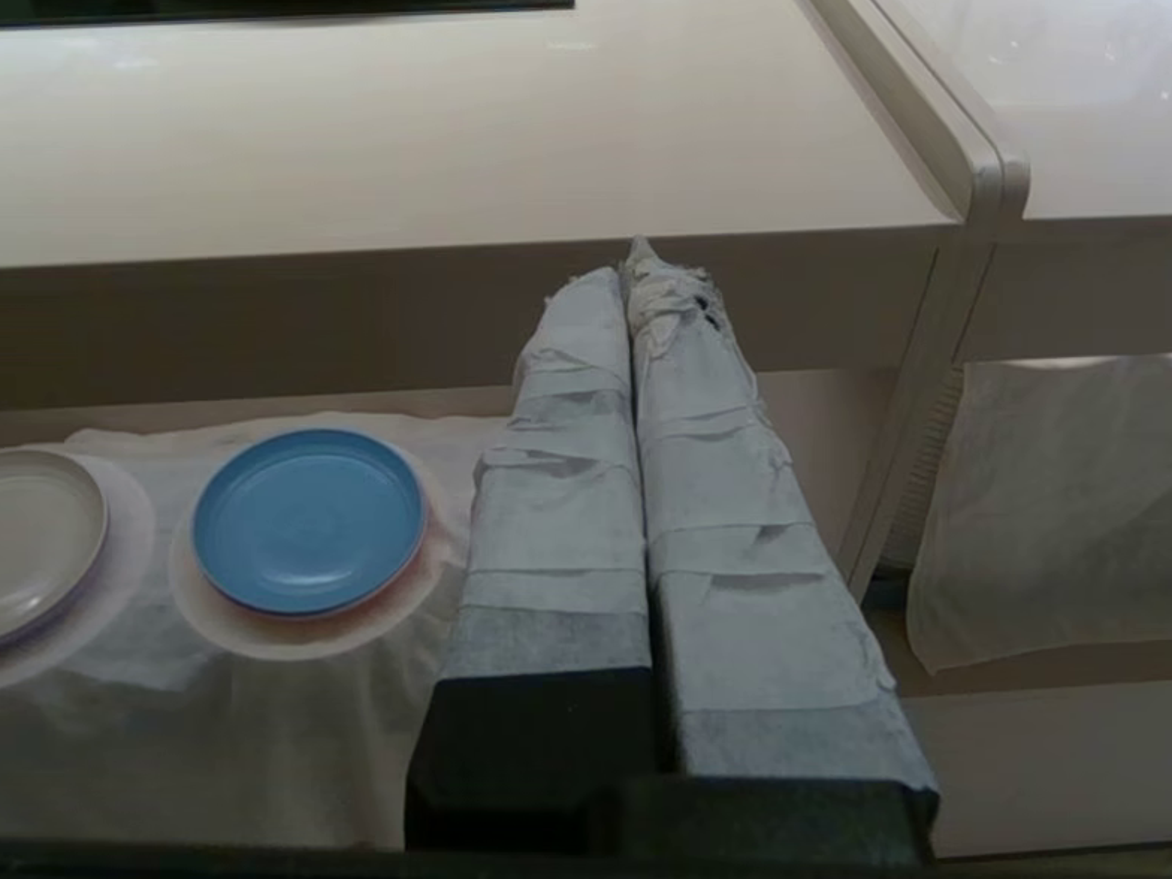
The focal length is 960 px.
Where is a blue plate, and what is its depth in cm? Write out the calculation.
Position in the image: (307, 529)
Opposite edges: (194, 533), (423, 512)
Span in pixels = √((423 - 194)² + (533 - 512)²) = 230 px
Physical span ≈ 19.5 cm
Distance from the camera = focal length × physical span / span in pixels = 960 × 19.5 / 230 = 81.4 cm
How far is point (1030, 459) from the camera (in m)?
0.76
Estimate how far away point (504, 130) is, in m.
0.54
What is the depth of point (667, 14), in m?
0.66
